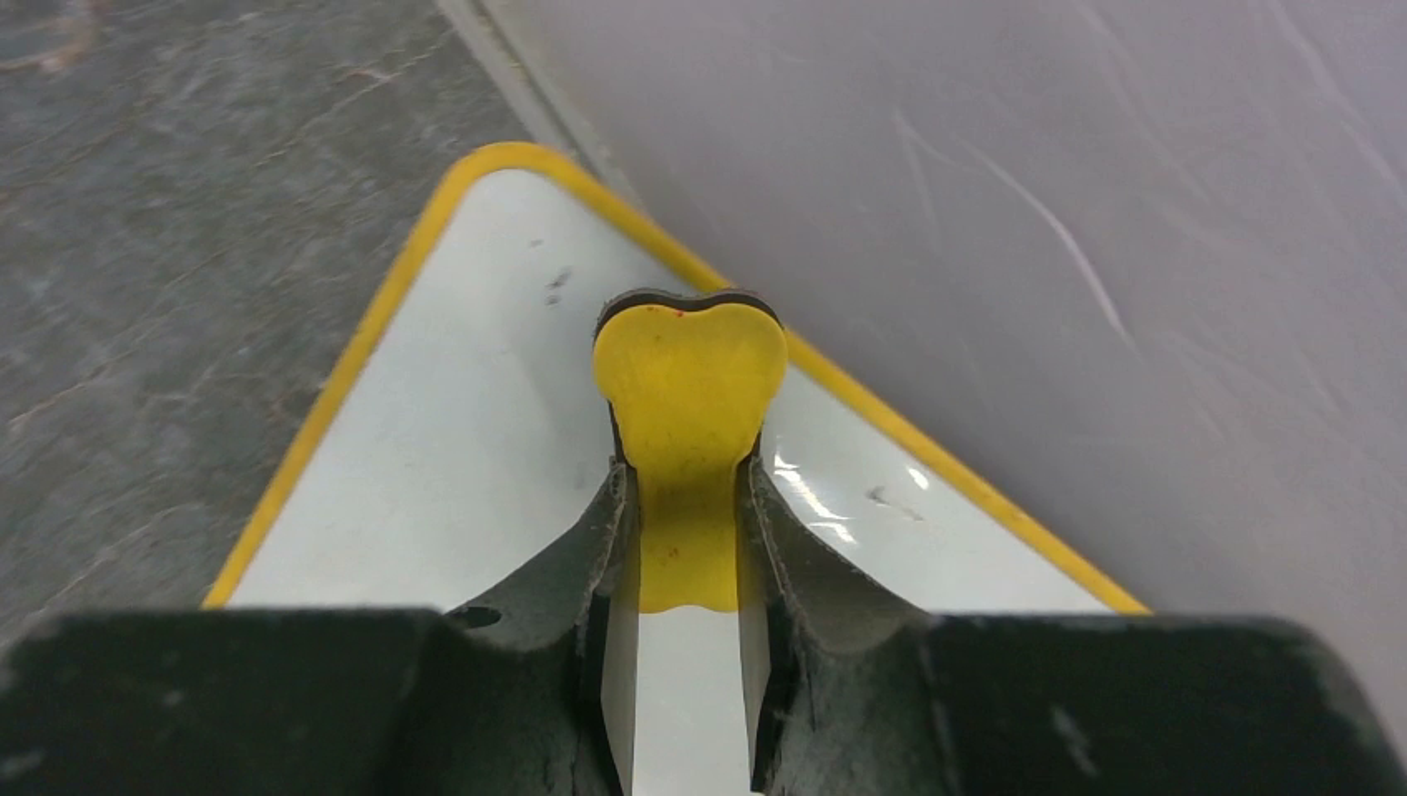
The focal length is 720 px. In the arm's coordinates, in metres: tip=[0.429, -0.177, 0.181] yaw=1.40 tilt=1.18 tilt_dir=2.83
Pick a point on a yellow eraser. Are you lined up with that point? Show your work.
Yellow eraser: pixel (689, 392)
Where the gripper would land if lowered straight down: (692, 481)
Gap right in the image ≈ -0.007 m
Gap up in the image ≈ 0.015 m
Image right, in the arm's axes = (cos(yaw), sin(yaw)) = (cos(1.40), sin(1.40)) = (0.170, 0.985)
Image up, in the arm's axes = (-sin(yaw), cos(yaw)) = (-0.985, 0.170)
Move = gap right * image right + gap up * image up = -0.007 * (0.170, 0.985) + 0.015 * (-0.985, 0.170) = (-0.016, -0.004) m
Goal = tip + move = (0.429, -0.177) + (-0.016, -0.004) = (0.413, -0.181) m
Length of the move = sqrt((-0.016)^2 + (-0.004)^2) = 0.016 m
Lined up (within 0.02 m)? 0.016 < 0.02, so yes
